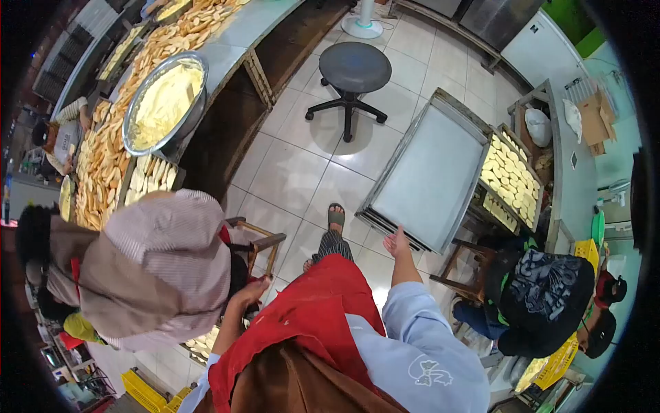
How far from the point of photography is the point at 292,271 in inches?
49.52

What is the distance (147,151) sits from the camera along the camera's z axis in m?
0.550

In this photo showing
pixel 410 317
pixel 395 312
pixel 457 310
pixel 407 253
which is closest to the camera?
pixel 410 317

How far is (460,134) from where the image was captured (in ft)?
2.618

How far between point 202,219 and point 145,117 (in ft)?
2.193

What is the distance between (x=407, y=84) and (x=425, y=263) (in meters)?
1.328

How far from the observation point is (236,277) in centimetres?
59.8

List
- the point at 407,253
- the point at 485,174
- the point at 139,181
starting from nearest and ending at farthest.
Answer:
the point at 407,253, the point at 139,181, the point at 485,174

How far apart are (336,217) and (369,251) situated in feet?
0.984

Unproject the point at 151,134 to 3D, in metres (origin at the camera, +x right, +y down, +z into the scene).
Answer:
(-0.767, -0.298, 0.673)

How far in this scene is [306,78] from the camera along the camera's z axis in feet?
4.494

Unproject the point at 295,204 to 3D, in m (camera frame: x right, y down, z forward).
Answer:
(-0.176, 0.019, 1.287)

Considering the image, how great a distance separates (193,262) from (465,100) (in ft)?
6.570

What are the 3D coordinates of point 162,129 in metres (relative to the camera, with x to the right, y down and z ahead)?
(-0.665, -0.294, 0.646)

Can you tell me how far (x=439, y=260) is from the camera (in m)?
1.237

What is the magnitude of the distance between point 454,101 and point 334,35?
48.22 inches

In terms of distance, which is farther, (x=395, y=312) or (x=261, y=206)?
(x=261, y=206)

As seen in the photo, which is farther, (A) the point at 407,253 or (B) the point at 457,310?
(B) the point at 457,310

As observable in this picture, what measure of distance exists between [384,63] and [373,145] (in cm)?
57.2

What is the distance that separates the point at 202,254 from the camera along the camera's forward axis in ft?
1.420

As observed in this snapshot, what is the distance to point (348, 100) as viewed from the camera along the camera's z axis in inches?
47.25

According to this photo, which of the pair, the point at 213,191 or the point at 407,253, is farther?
the point at 213,191

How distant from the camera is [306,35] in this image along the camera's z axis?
1.320 meters
